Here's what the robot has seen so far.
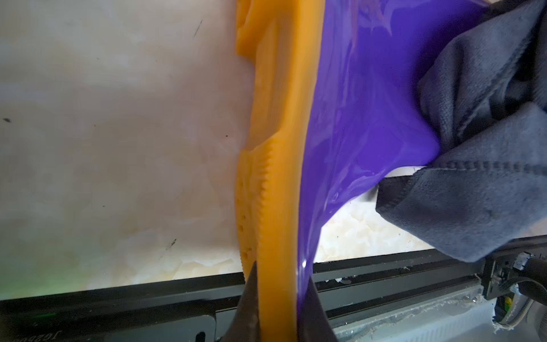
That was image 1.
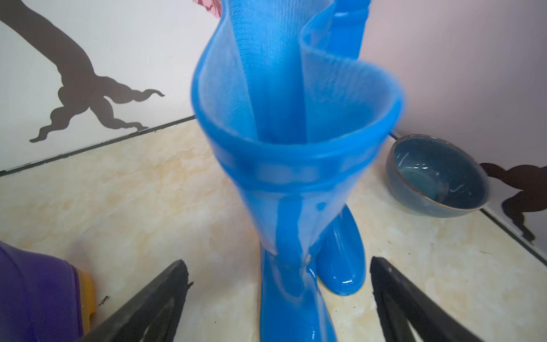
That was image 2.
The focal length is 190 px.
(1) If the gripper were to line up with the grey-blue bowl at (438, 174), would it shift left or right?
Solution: Right.
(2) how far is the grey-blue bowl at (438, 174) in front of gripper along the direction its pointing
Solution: 24.7 cm.
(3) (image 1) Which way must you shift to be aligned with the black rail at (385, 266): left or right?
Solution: Right.
